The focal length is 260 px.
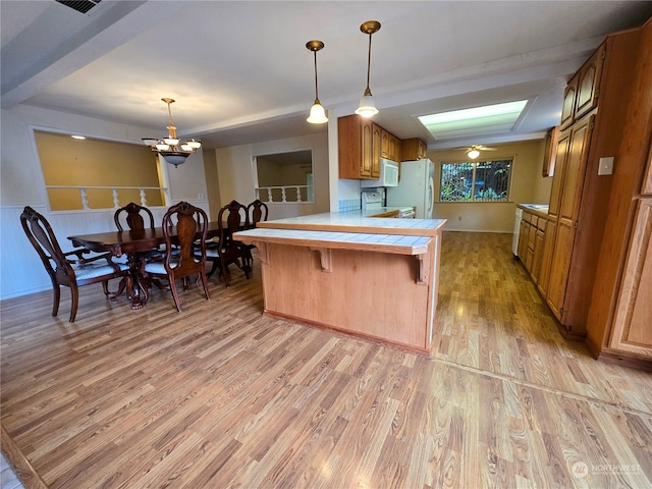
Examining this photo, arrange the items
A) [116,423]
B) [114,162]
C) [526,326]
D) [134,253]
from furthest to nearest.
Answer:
[114,162], [134,253], [526,326], [116,423]

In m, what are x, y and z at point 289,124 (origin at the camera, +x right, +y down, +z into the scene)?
(-0.61, -2.02, 4.39)

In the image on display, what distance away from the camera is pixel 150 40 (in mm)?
2039

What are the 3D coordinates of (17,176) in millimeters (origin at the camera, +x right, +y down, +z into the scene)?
(-3960, -870, 3344)

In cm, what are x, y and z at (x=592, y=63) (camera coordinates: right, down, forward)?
(193, -131, 188)

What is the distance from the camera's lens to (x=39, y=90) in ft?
8.75

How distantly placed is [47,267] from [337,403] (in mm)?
3154

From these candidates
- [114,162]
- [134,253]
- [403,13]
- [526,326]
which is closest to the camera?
[403,13]

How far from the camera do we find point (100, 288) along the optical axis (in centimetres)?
352

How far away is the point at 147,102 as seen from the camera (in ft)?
11.1

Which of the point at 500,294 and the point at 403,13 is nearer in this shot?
the point at 403,13

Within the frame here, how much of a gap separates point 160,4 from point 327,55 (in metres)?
1.29

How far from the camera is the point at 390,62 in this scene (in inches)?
96.6

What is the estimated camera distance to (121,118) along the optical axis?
407 cm

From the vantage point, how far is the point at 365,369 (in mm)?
1763

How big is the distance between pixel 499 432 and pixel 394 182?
383 cm

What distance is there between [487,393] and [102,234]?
4.10 metres

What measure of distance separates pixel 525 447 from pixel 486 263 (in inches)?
138

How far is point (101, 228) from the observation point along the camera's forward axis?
413cm

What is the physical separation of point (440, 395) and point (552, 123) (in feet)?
17.0

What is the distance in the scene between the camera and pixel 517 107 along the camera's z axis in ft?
12.0

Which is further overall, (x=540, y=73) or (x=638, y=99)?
(x=540, y=73)
